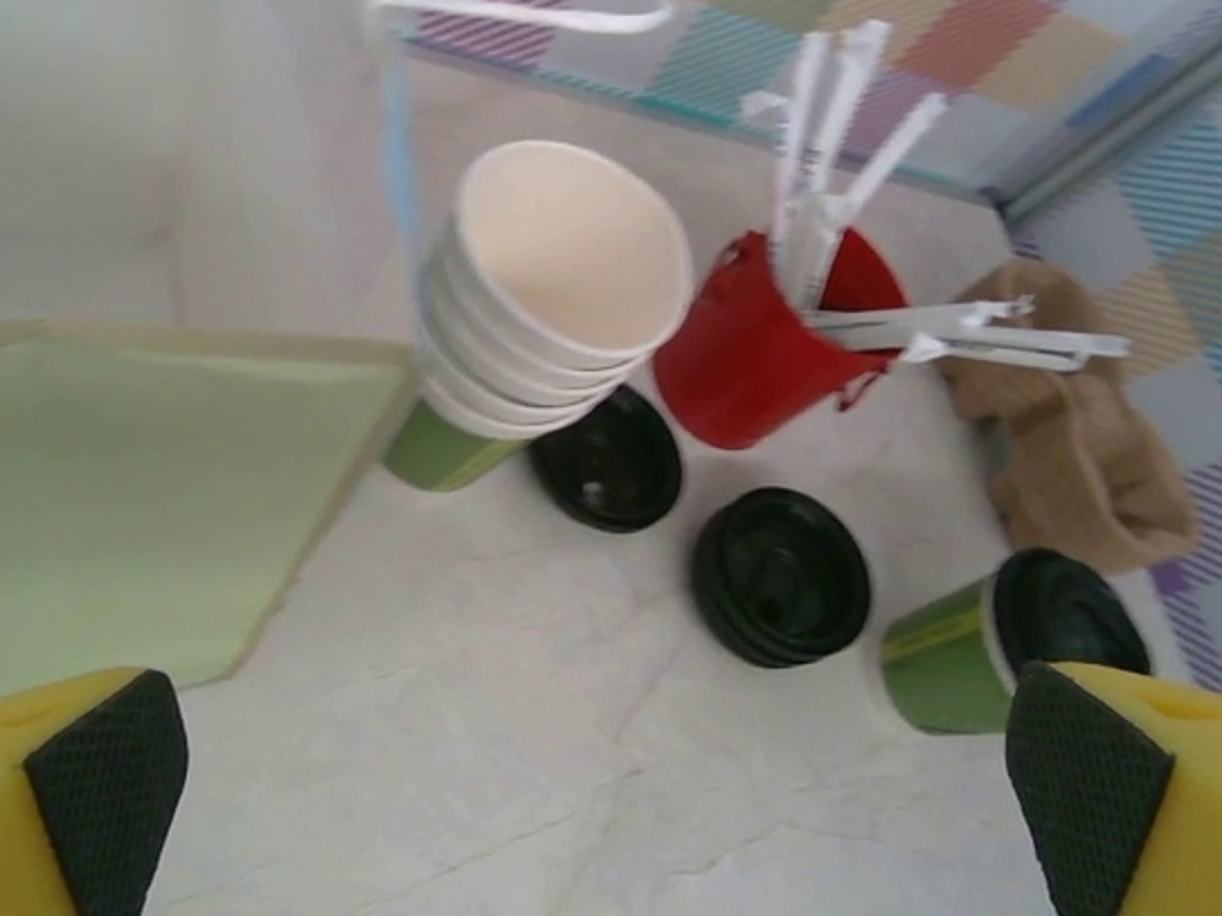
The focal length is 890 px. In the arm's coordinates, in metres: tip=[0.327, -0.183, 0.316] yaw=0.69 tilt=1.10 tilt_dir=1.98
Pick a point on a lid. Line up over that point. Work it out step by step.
Lid: pixel (608, 467)
Going straight down, the gripper lands at: (194, 877)
Offset right in the image ≈ 0.164 m
Offset up in the image ≈ 0.194 m
Image right, in the arm's axes = (cos(yaw), sin(yaw)) = (cos(0.69), sin(0.69)) = (0.771, 0.637)
Image up, in the arm's axes = (-sin(yaw), cos(yaw)) = (-0.637, 0.771)
Move = offset right × image right + offset up × image up = 0.164 × (0.771, 0.637) + 0.194 × (-0.637, 0.771) = (0.003, 0.254) m
Goal = tip + move = (0.327, -0.183) + (0.003, 0.254) = (0.330, 0.071) m
Distance to move = √(0.003² + 0.254²) = 0.254 m
Lined up before moving (within 0.02 m)? 0.254 ≥ 0.02, so no
